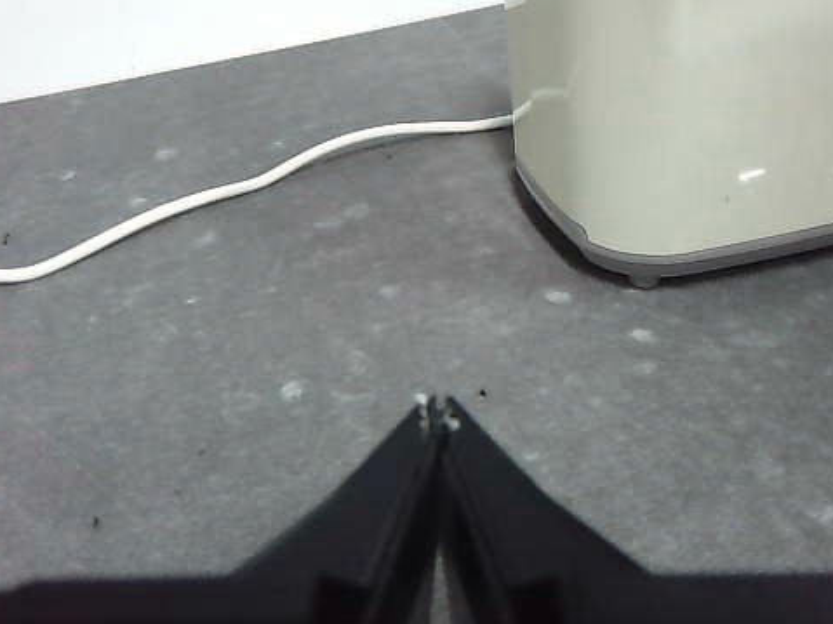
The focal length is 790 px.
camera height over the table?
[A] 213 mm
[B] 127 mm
A
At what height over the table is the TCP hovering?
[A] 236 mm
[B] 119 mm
B
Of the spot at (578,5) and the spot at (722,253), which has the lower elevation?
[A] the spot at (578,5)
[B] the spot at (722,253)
B
